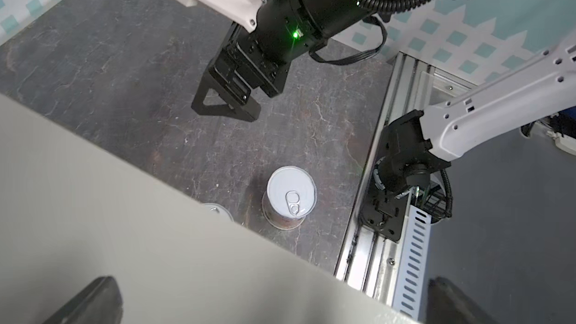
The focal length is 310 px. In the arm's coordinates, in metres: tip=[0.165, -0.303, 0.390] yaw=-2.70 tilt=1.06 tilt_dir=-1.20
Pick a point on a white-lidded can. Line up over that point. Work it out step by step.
White-lidded can: pixel (290, 197)
Where the gripper would land: (256, 308)
Offset right in the image ~ 0.077 m
Offset up in the image ~ 0.153 m
Image right, in the arm's axes = (cos(yaw), sin(yaw)) = (cos(-2.70), sin(-2.70)) = (-0.904, -0.427)
Image up, in the arm's axes = (-sin(yaw), cos(yaw)) = (0.427, -0.904)
Move = offset right * image right + offset up * image up = 0.077 * (-0.904, -0.427) + 0.153 * (0.427, -0.904) = (-0.004, -0.171) m
Target = tip + move = (0.165, -0.303) + (-0.004, -0.171) = (0.161, -0.474) m
Length of the move = sqrt((-0.004)**2 + (-0.171)**2) = 0.171 m
Already lined up (within 0.02 m)? 0.171 >= 0.02, so no
